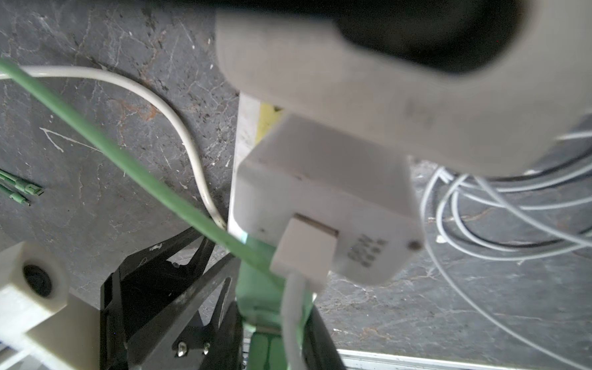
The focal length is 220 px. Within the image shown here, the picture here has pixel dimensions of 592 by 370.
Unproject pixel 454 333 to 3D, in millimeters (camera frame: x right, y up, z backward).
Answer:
(136, -120, -207)

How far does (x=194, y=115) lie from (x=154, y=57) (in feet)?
0.124

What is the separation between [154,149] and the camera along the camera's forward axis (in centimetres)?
16.8

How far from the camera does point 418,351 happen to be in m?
0.236

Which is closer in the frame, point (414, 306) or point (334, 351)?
point (334, 351)

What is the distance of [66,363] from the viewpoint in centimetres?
10.6

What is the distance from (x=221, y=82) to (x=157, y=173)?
103mm

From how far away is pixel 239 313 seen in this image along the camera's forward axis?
0.076m

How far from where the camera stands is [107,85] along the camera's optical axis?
14.5 centimetres

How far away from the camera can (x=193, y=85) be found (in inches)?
5.26

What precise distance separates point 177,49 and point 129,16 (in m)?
0.031

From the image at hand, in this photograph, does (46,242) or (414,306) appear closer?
(414,306)

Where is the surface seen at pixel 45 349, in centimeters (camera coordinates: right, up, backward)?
(-12.4, -7.7, -9.8)

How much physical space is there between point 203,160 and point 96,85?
90mm

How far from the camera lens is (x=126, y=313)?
0.137 metres

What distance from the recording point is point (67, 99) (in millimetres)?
159

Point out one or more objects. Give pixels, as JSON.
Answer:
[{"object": "green plug", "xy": [263, 289]}]

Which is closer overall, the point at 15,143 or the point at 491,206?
the point at 491,206
